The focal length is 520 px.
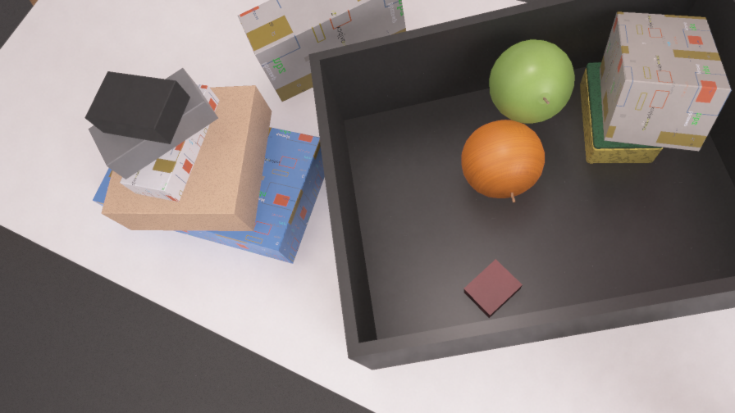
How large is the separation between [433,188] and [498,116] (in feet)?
0.376

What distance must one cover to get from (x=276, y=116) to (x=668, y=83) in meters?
0.424

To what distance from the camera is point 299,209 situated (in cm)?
55.5

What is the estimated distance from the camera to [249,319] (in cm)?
55.9

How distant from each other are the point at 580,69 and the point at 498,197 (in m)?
0.201

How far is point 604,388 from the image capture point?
478 millimetres

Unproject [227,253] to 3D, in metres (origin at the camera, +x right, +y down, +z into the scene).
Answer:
(-0.159, 0.054, 0.592)

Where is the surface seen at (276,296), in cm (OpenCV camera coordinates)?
(-9.9, 9.7, 56.4)

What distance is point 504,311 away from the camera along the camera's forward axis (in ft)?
1.690

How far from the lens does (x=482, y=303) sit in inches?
19.84

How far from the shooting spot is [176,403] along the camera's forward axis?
146.2 cm

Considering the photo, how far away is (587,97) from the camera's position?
552 mm

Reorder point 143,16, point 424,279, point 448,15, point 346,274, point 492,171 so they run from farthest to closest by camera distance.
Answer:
point 143,16 > point 448,15 > point 424,279 > point 492,171 > point 346,274

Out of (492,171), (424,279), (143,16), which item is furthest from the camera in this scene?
(143,16)

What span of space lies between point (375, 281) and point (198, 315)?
19.8 cm

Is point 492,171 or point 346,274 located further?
point 492,171

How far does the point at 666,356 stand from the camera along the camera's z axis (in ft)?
1.573

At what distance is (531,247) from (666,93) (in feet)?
0.620

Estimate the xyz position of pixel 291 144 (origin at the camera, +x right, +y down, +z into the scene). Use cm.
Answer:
(-8.3, -6.8, 57.1)

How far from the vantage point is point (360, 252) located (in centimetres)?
53.3

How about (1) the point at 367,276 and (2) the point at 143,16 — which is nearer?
(1) the point at 367,276

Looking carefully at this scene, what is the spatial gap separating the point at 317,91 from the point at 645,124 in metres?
0.297
